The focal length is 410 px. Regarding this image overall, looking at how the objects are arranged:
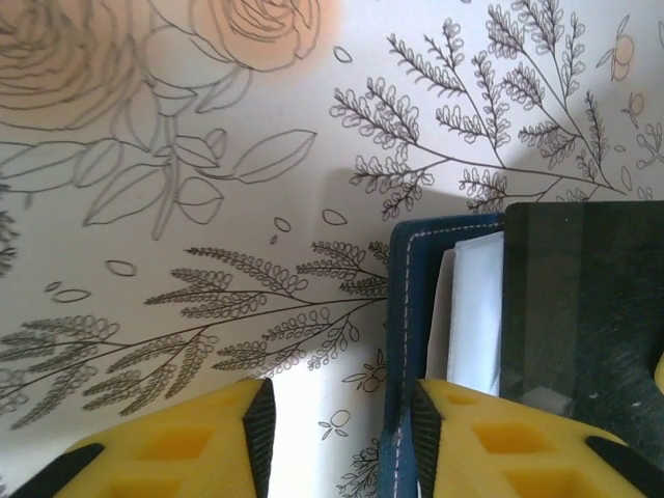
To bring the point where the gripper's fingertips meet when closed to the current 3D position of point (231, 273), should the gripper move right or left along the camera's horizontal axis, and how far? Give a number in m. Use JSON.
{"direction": "left", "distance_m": 0.025}

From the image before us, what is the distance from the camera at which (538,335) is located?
110mm

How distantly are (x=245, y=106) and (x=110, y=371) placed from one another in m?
0.063

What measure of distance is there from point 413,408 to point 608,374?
58 millimetres

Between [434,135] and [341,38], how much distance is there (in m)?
0.034

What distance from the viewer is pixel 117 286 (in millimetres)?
82

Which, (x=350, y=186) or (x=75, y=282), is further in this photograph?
(x=350, y=186)

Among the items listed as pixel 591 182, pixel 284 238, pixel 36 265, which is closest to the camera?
pixel 36 265

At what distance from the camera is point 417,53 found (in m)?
0.099

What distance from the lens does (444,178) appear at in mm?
111

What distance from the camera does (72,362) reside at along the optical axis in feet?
0.266

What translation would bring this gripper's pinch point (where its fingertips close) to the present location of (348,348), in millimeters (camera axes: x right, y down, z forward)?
(2, -8, 17)

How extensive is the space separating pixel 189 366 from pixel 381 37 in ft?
0.289

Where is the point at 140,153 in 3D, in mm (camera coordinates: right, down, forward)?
(-38, -19, 78)

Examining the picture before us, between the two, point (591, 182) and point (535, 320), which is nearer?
point (535, 320)

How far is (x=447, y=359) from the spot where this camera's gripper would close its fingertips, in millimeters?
28

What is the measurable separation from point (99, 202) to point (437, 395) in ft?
0.246

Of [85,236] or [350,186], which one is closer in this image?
[85,236]

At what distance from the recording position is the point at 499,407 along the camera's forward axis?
73mm

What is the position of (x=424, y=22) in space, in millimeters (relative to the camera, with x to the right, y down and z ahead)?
(22, -55, 98)

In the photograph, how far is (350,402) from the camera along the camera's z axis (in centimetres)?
11.5

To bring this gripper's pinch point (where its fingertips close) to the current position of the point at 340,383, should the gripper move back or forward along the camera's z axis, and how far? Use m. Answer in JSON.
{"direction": "forward", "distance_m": 0.018}

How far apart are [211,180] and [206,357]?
41mm

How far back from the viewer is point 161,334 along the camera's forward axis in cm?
8.8

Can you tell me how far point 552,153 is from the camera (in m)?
0.127

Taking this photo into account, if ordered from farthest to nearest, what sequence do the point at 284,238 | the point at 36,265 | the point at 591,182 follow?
the point at 591,182 → the point at 284,238 → the point at 36,265

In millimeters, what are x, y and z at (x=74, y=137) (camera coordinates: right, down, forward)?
(-47, -20, 73)
